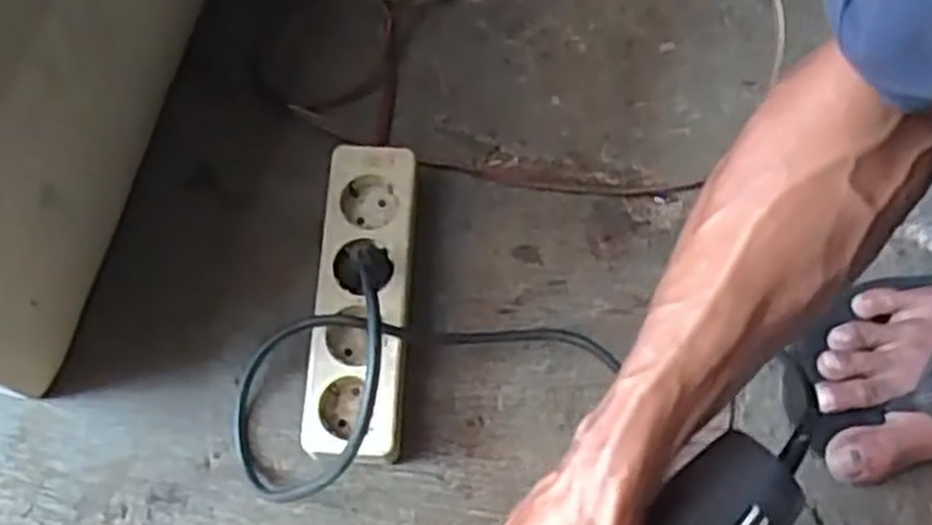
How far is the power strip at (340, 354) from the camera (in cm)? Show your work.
Edges: (380, 146), (360, 461)
True size ≈ 20.1 cm
Apparent size = sqrt((380 - 360)^2 + (461 - 146)^2) = 316 px
Focal length ≈ 890 px
Depth = focal length * true size / apparent size = 890 * 20.1 / 316 = 56.6 cm
